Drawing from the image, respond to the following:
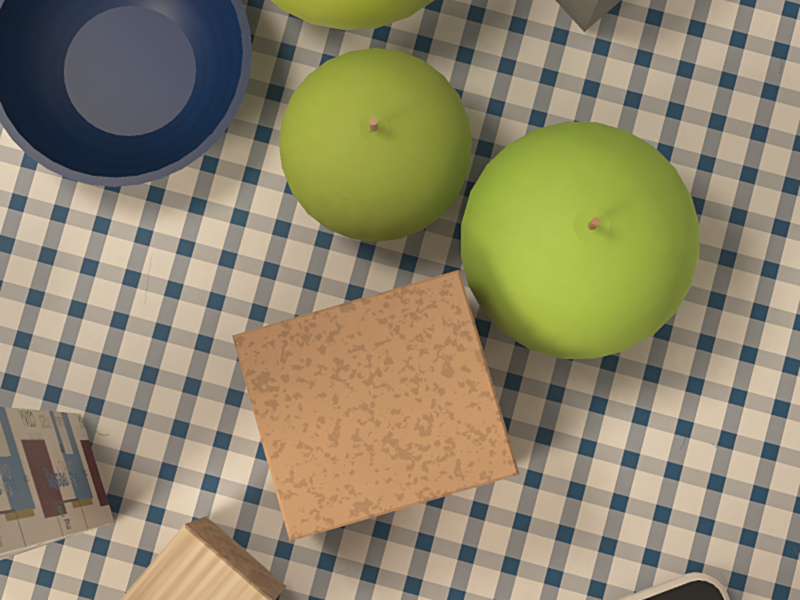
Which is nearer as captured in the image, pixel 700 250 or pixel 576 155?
pixel 576 155

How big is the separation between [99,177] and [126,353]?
0.208ft

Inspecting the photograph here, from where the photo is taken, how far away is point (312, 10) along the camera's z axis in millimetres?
508

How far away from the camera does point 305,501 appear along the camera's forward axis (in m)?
0.475

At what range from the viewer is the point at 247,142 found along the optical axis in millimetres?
553

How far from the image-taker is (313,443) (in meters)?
0.476

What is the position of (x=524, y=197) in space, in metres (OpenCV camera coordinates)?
(0.038, -0.031, 0.485)

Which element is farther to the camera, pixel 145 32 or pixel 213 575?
pixel 145 32

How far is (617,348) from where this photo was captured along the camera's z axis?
0.502 metres

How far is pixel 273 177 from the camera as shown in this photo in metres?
0.551

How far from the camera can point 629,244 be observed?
1.573 feet

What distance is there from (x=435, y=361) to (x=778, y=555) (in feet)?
0.489

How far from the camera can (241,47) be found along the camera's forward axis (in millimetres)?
527

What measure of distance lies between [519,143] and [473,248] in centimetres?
3.6

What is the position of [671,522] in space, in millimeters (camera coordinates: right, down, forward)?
(92, 76, 540)

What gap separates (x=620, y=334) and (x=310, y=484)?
106 mm
